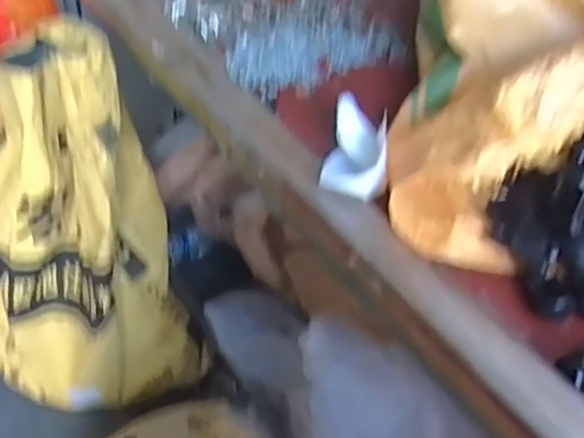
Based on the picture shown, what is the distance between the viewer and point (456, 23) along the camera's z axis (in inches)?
22.88

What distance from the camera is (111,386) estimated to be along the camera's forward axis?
3.502 ft

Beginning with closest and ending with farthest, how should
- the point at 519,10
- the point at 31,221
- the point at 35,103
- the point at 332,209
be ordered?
the point at 332,209
the point at 519,10
the point at 35,103
the point at 31,221

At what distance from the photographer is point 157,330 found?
1080 mm

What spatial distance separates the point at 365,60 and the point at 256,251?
1.734 ft

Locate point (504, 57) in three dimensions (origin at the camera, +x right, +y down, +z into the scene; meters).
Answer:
(0.218, -0.166, 0.620)

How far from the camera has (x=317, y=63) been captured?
2.262 ft

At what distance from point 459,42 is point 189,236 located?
893 millimetres

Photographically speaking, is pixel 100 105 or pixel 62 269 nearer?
pixel 100 105

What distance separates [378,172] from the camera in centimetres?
53.6

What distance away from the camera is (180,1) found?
72.6cm

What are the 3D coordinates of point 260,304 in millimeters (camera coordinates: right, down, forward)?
(-58, 156, 1092)

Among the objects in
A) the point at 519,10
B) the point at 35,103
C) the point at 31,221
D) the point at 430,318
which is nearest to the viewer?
the point at 430,318

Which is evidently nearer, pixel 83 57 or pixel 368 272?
pixel 368 272

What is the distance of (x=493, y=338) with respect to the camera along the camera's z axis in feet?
1.445

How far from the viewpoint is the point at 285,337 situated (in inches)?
41.47

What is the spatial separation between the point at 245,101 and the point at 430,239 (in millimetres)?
242

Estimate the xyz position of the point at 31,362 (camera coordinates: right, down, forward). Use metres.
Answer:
(-0.472, 0.260, 1.059)

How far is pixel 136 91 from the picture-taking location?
43.91 inches

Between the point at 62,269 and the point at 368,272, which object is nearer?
the point at 368,272

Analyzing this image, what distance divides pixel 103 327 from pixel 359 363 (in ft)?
1.433

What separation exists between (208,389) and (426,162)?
2.633 feet

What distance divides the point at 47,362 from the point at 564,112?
3.089ft
